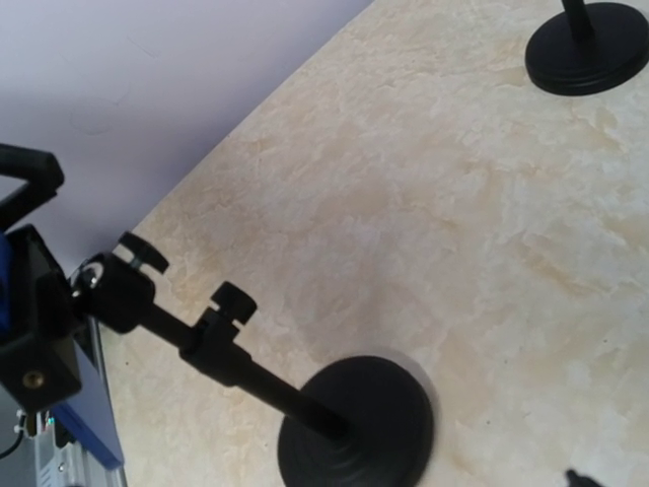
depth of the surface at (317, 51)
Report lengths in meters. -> 0.751
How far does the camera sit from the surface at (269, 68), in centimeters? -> 73.4
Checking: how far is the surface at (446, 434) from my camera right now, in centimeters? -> 29.8
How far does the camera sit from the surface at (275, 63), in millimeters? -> 734
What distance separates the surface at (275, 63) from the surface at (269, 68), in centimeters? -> 1.2
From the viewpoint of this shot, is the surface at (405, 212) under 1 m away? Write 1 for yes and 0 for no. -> 1
